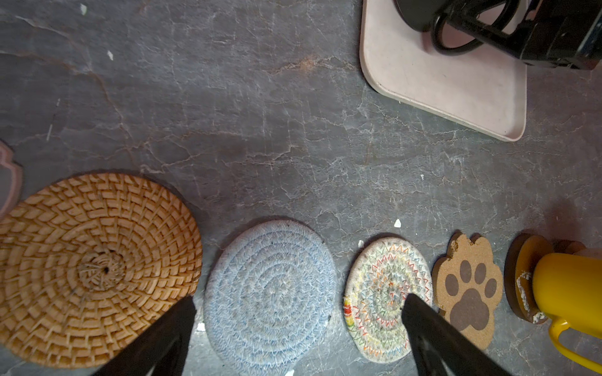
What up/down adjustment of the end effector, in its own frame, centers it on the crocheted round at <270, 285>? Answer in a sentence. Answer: Move the gripper 1.9 inches down.
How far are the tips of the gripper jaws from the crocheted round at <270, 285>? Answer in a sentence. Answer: I'd put it at 2.9 inches.
